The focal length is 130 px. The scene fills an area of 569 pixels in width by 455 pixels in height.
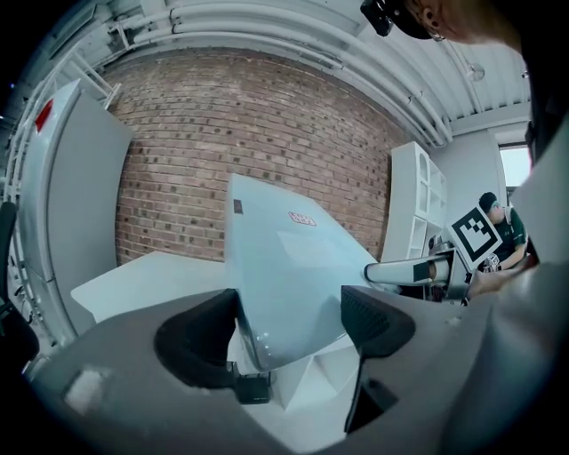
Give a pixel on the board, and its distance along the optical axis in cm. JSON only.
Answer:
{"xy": [276, 267], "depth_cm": 10.2}

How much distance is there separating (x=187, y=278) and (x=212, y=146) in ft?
2.446

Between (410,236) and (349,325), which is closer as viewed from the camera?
(349,325)

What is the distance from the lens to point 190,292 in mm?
418

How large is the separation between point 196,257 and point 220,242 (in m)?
0.189

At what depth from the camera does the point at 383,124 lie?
40.94 inches

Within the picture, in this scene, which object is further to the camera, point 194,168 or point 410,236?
point 410,236

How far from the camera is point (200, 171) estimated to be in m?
0.688

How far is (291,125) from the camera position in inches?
31.54

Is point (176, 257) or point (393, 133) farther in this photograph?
point (393, 133)

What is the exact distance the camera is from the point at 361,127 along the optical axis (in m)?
0.959

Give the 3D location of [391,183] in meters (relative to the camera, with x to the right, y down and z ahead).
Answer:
(0.974, -0.385, 1.025)

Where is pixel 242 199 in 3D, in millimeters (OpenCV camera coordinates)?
(-48, -28, 142)

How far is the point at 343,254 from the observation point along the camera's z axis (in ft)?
0.470

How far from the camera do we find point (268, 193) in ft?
0.584

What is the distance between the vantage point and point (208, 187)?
2.332 ft

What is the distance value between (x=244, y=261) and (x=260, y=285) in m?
0.022

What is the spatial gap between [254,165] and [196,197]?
395 mm
